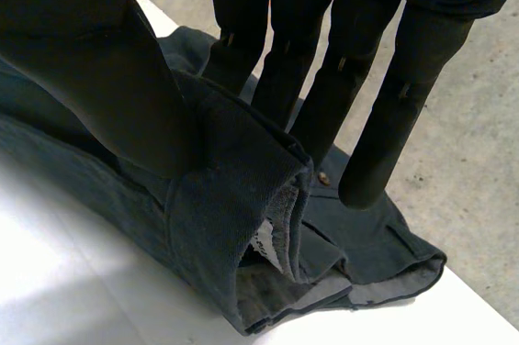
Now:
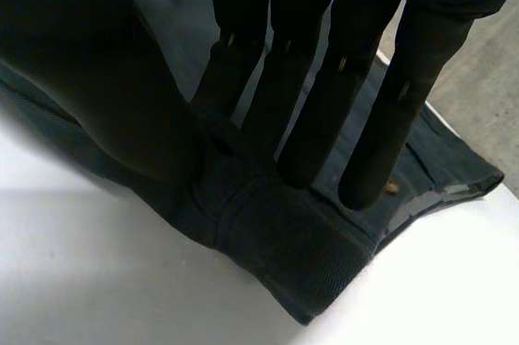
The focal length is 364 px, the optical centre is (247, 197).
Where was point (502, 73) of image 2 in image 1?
[362, 114]
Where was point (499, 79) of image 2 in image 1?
[361, 118]
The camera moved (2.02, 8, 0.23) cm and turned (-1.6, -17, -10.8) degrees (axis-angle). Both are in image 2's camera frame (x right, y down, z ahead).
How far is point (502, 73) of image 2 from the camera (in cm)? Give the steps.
Same point in image 1: (362, 114)
Lens distortion: small
Without the rotation = (362, 114) rotated by (1.6, 17, 10.8) degrees = (516, 127)
Disparity in y = 127 − 73 = 54 px
Pixels from centre = 127 − 197 = -70 px
Depth = (focal length × move down − pixels from centre × move ahead) ÷ disparity = (364 × 8 − (-70) × 0.23) ÷ 54 = (2912 − (-16.1)) ÷ 54 = 2928.1 ÷ 54 = 54.2 cm
